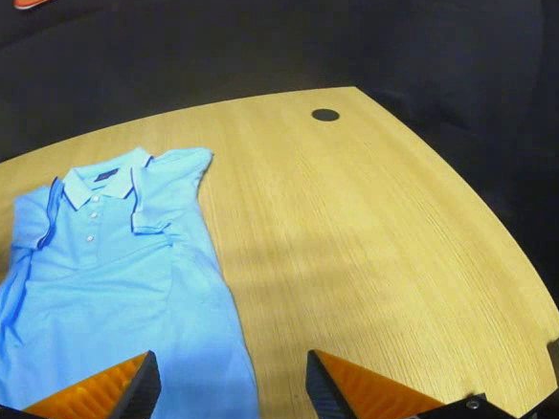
* **range to the spot at pixel column 146, row 296:** 283 mm
* **true distance the spot at pixel column 100, row 93 to the spot at pixel column 146, row 296:** 496 mm
* **the spot at pixel column 413, row 98 depth from viewpoint:** 636 mm
* **more remote of the spot at pixel column 373, row 192 and the spot at pixel column 100, row 93:** The spot at pixel column 100, row 93
* **the spot at pixel column 344, row 396 vs the spot at pixel column 312, row 230 closest:** The spot at pixel column 344, row 396
* **estimated depth of the spot at pixel column 89, row 273:** 298 mm
* **the spot at pixel column 89, row 273 ↔ the spot at pixel column 413, row 98 distance:** 745 mm
* **the spot at pixel column 312, row 230 distance from the spot at pixel column 373, row 192:** 113 mm
